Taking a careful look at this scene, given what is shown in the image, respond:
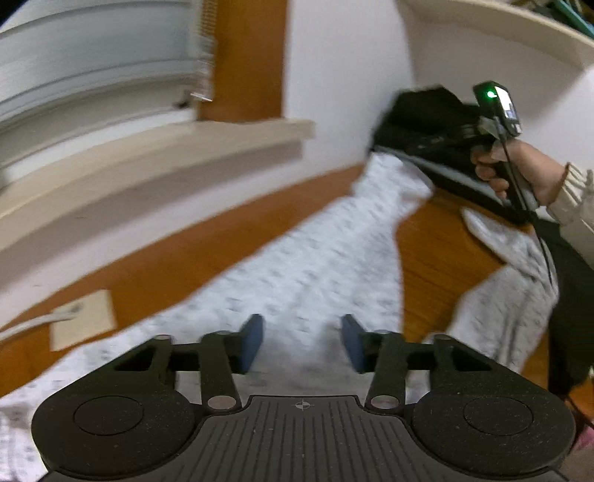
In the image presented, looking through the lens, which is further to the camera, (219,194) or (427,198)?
(427,198)

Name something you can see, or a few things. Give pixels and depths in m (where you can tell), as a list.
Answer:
- white patterned garment (316, 267): 0.252 m
- beige plate (84, 320): 0.178 m
- window sill (148, 167)

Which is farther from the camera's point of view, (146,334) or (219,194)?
(219,194)

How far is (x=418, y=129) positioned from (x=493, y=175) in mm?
255

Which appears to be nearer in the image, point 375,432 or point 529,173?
point 375,432

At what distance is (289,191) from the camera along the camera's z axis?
0.414 meters

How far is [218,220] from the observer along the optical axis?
32.8cm

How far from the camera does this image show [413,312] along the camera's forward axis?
0.722 feet

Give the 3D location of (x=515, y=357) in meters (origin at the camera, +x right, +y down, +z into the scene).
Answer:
(0.159, 0.080, 0.149)

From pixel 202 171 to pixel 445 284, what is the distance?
0.293 meters

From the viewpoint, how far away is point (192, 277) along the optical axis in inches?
9.52

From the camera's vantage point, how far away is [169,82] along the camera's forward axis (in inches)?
10.78

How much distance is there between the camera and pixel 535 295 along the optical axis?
21.8cm

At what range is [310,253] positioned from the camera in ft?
0.874

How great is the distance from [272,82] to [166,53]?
0.144 metres

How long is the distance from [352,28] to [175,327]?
540mm

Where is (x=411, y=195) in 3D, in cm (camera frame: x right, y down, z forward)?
(16.4, -8.2, 38.8)

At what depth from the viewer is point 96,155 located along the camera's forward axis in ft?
0.698
